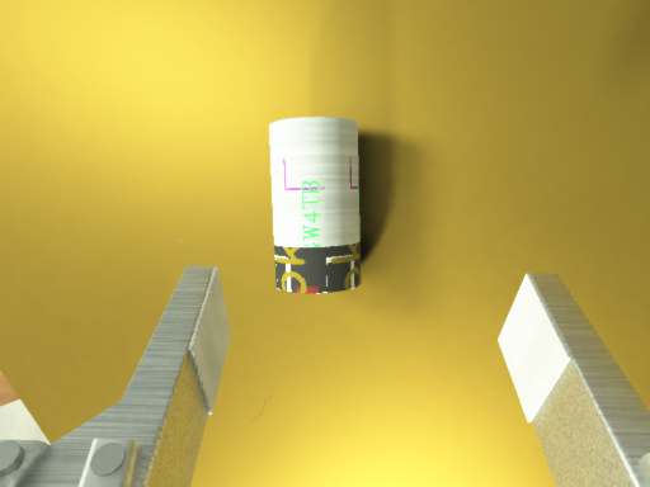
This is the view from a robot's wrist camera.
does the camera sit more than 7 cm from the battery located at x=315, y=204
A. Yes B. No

A

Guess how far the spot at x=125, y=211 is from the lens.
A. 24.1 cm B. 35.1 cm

A

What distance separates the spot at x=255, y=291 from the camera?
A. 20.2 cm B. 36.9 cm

A

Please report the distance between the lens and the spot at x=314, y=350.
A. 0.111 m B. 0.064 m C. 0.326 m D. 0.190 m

D

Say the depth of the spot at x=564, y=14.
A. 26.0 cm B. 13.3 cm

B

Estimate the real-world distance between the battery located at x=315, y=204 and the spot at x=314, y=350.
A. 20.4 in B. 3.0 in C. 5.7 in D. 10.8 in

B

